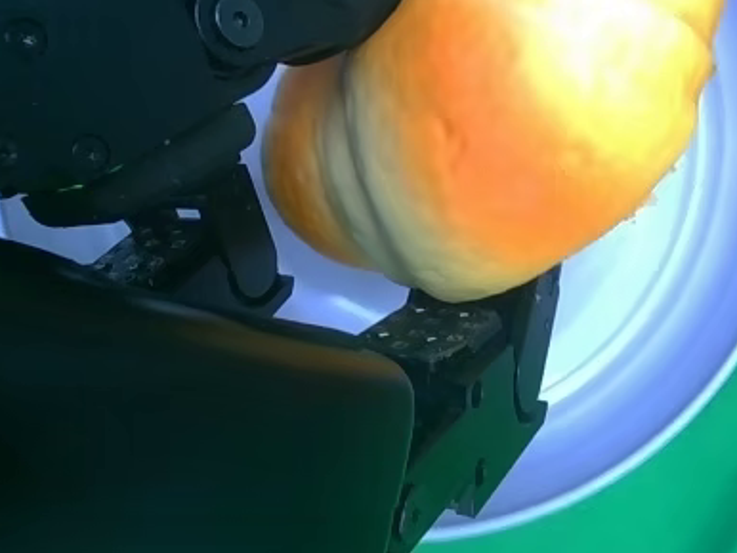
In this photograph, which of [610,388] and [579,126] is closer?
[579,126]

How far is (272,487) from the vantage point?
0.217 feet

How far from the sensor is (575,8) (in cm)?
9.7

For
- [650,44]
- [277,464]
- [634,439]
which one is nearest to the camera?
[277,464]

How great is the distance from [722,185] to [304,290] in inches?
4.61

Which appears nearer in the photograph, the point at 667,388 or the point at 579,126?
the point at 579,126

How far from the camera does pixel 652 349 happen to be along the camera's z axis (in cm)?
20.0

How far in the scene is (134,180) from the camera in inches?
3.09

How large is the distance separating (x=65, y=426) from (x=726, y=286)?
0.184m

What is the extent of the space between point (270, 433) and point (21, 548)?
0.065 feet

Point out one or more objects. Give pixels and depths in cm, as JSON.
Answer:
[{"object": "plate", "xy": [720, 327], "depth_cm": 19.5}, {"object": "bread roll", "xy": [520, 96], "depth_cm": 9.8}]

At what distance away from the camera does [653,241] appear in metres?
0.200

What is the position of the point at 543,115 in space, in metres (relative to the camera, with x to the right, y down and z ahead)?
(0.024, -0.022, 0.098)

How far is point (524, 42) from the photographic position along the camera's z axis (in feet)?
0.317

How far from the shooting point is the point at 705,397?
192 mm

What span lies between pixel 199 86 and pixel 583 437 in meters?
0.157

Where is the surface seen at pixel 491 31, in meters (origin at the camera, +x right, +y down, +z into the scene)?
(0.017, -0.033, 0.097)

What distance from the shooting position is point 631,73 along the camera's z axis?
98 mm
